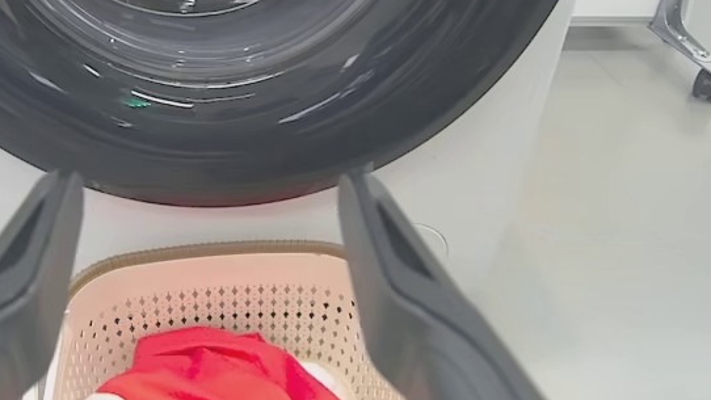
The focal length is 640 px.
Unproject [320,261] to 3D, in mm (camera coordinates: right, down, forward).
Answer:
(-31, 56, 590)

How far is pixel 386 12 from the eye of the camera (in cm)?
44.9

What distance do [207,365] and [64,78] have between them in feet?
0.841

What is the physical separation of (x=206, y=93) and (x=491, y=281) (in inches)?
17.79

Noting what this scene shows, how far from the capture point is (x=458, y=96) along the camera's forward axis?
46.2 centimetres

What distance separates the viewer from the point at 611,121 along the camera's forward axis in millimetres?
1113

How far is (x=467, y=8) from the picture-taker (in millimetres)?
443

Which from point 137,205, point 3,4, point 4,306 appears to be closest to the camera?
point 4,306

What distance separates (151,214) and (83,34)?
0.582 ft

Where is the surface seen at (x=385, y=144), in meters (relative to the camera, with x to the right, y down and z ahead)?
(0.022, -0.040, 0.484)

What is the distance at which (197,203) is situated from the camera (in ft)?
1.619

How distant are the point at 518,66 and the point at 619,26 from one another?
0.993 meters

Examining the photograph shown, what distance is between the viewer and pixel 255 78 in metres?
0.470

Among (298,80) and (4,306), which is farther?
(298,80)

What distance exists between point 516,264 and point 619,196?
0.761 feet

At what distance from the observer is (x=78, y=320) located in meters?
0.518

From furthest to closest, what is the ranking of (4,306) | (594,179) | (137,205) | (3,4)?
1. (594,179)
2. (137,205)
3. (3,4)
4. (4,306)

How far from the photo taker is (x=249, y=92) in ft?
1.530

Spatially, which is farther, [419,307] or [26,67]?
[26,67]

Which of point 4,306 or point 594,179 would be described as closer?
point 4,306

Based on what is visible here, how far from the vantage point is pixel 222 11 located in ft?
1.586

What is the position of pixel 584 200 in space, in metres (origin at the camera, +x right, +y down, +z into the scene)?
(0.303, -0.002, 0.941)
